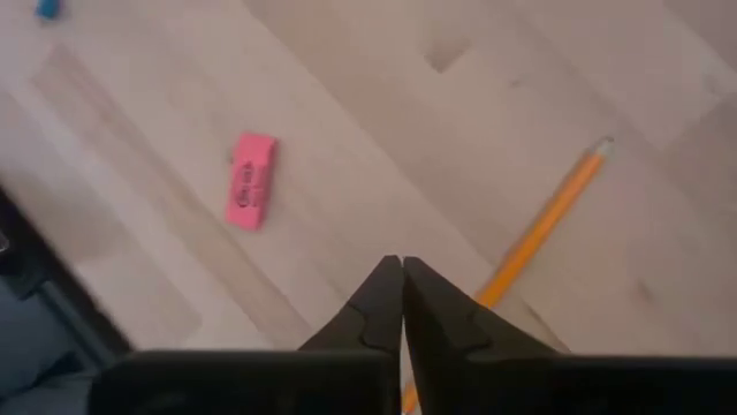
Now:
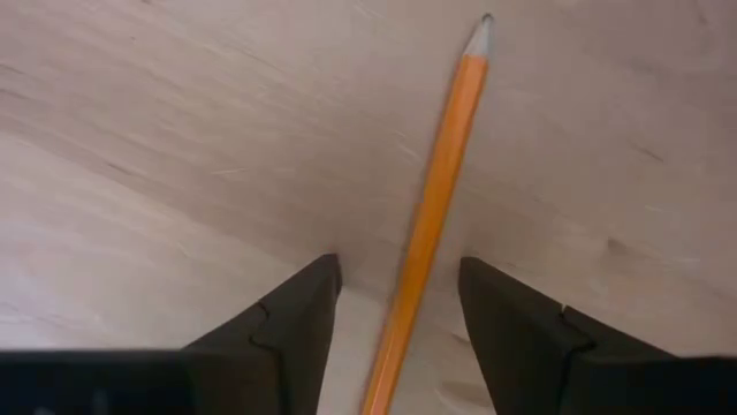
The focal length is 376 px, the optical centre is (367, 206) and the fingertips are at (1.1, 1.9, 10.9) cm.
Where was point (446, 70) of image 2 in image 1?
[580, 152]
